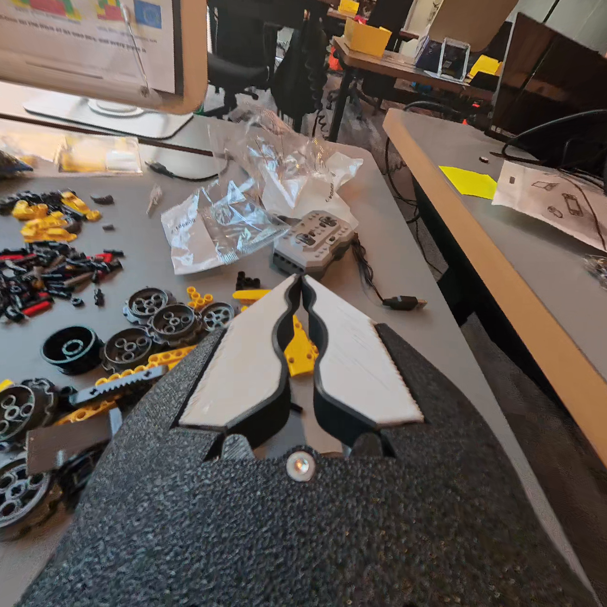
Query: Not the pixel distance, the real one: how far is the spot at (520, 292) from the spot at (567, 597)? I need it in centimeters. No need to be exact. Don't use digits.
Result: twenty-four centimetres
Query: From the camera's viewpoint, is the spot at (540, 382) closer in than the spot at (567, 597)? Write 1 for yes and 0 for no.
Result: 0
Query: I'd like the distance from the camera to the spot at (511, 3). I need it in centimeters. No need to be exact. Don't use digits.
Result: one hundred seventeen centimetres
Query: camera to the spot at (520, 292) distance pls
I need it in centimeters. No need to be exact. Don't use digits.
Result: twenty-two centimetres
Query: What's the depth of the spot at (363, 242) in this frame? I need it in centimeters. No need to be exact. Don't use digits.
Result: thirty-five centimetres
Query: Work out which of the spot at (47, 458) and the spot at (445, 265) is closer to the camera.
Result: the spot at (47, 458)
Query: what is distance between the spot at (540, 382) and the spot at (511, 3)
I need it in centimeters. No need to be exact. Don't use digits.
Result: one hundred eighty-eight centimetres
